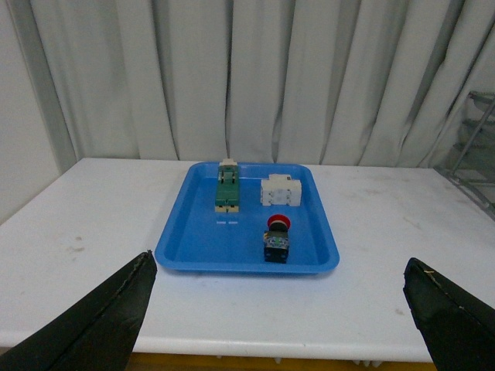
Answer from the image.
Q: Say how far the tool tip is from the blue tray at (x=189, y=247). I need it in m. Digits only.
A: 0.405
Q: The button, left or right of the fingertips, and how much (m)?
A: 0.037 to the right
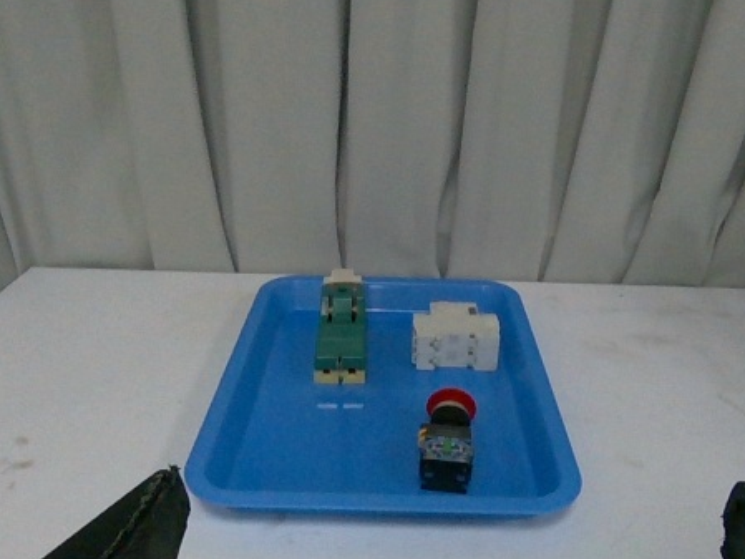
Q: Say how far the tool tip is from the button at (x=450, y=442). I need it in m. Digits only.
A: 0.361
